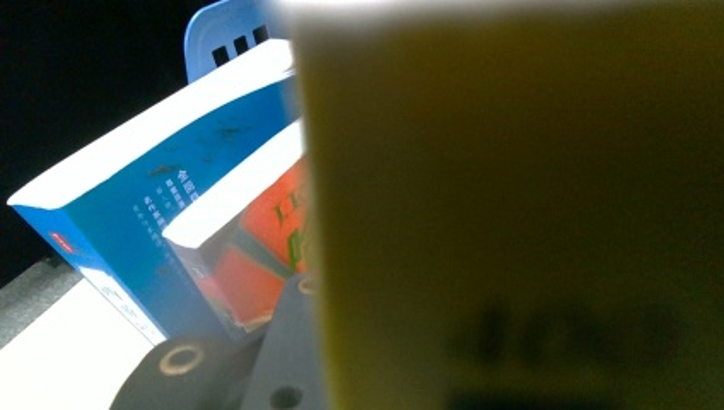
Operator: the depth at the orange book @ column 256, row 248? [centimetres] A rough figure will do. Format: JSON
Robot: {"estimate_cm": 13}
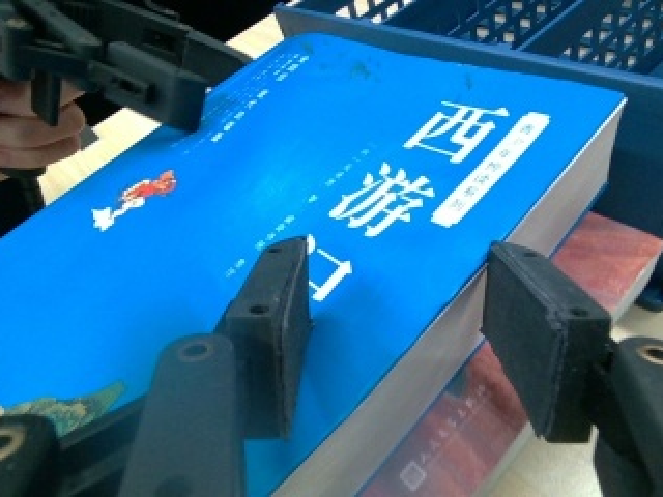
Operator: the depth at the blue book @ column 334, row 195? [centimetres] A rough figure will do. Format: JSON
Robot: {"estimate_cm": 13}
